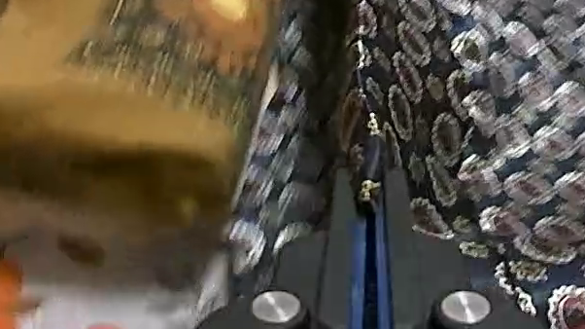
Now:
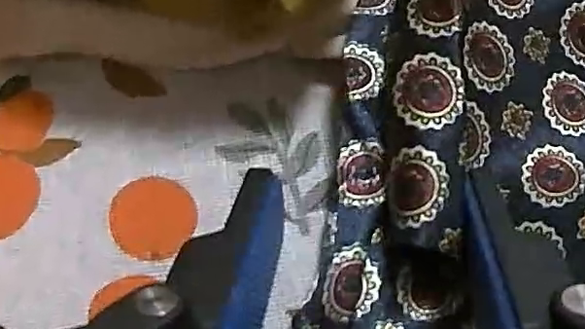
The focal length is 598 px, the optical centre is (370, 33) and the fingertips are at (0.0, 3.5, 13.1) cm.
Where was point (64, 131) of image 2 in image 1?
[33, 290]
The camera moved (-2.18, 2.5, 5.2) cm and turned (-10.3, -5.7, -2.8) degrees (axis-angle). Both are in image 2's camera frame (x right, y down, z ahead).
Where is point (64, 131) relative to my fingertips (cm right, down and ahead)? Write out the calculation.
Match in image 1: (33, 290)
Lens distortion: too large to triangulate
Estimated depth: about 13.6 cm
Right of the camera: about -7.8 cm
Down from the camera: about 2.5 cm
From the fingertips = (right, down, depth) - fingertips = (-7.8, 2.5, 13.6) - (0.0, 3.5, 13.1) = (-7.8, -1.0, 0.5) cm
Would the fingertips close on that exact spot? no
